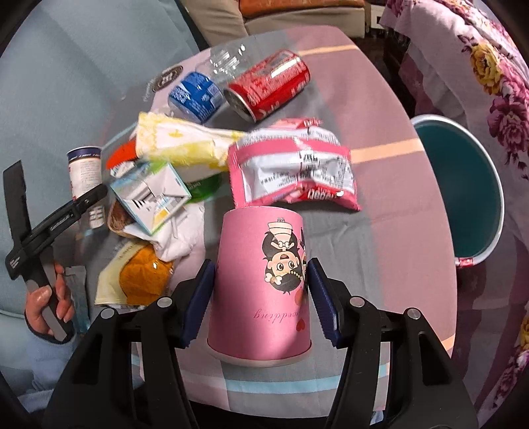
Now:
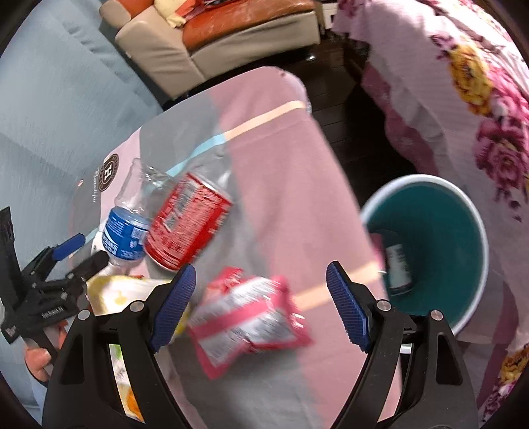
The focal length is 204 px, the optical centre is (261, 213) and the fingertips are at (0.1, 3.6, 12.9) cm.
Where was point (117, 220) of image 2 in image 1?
[196, 76]
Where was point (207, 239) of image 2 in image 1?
[286, 96]
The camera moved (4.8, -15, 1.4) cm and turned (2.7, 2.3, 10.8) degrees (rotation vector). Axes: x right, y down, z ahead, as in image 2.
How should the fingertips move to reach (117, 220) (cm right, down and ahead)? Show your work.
In image 1: (196, 76)
Lens distortion: too large to triangulate
Depth by eye ≈ 18.9 cm
Right of the camera ≈ -16.3 cm
Down from the camera ≈ 0.9 cm
From the fingertips = (right, down, depth) - fingertips = (-16.3, 0.9, 18.9) - (0.1, 3.6, 12.9) = (-16.4, -2.7, 6.0) cm
Would the fingertips close on that exact spot? no
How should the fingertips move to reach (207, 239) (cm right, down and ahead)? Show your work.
In image 1: (286, 96)
Lens distortion: too large to triangulate
Depth by eye ≈ 19.3 cm
Right of the camera ≈ -5.3 cm
Down from the camera ≈ 2.5 cm
From the fingertips = (right, down, depth) - fingertips = (-5.3, 2.5, 19.3) - (0.1, 3.6, 12.9) = (-5.4, -1.1, 6.4) cm
Would the fingertips close on that exact spot? no
